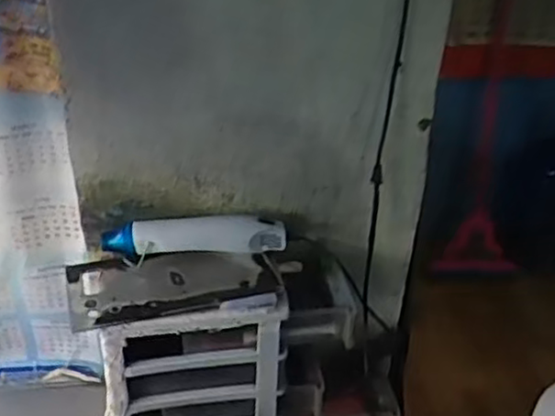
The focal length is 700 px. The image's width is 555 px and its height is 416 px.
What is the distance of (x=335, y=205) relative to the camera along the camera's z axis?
913 millimetres

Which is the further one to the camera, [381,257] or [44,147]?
[381,257]

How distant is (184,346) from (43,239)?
0.856 feet

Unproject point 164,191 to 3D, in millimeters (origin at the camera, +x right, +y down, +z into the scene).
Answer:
(-139, -21, 855)

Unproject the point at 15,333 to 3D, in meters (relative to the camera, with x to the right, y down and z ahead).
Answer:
(-0.384, 0.183, 1.012)

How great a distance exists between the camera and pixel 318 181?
2.900ft

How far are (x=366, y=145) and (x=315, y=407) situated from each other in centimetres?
33.9

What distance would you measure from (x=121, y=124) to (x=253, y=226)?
20.4 centimetres

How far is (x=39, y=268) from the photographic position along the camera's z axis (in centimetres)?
92.8

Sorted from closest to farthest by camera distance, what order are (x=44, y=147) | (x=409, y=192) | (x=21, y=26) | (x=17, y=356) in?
(x=21, y=26), (x=44, y=147), (x=409, y=192), (x=17, y=356)

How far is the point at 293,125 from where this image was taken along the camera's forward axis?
85.2 centimetres

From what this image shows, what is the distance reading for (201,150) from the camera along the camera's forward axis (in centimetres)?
81.8

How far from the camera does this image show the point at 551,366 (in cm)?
204.0

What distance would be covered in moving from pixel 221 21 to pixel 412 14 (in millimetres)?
216

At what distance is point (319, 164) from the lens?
872mm

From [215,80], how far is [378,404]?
51.0 centimetres

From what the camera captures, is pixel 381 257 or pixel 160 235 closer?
pixel 160 235

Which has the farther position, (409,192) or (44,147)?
(409,192)

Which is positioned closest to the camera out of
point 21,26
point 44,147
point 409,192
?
point 21,26

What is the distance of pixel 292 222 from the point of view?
36.32 inches

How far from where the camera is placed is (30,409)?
3.172 ft

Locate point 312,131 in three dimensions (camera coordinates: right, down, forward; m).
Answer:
(0.043, -0.094, 0.859)

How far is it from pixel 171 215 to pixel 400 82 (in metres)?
0.320
